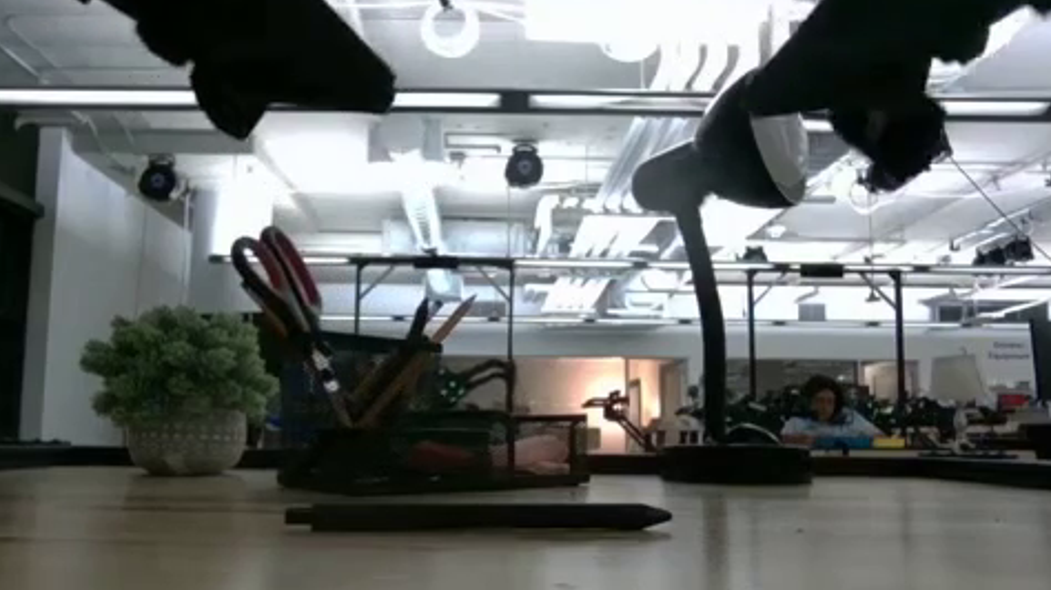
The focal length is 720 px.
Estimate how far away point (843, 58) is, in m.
0.313
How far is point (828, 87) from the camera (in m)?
0.330
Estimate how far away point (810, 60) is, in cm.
32.1
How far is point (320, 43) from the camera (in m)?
0.284
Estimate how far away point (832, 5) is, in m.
0.323
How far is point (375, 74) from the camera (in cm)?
29.3
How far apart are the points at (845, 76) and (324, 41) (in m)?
0.234
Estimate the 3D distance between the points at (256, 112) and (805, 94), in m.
0.273
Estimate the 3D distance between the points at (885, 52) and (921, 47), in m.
0.044
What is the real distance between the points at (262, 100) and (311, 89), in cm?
2.7
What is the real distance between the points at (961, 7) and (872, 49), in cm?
5.4
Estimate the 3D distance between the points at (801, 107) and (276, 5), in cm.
23.6
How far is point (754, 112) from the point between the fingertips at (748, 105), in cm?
0.5
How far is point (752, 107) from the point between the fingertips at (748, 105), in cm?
0.5
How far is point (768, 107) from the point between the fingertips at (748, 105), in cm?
0.9
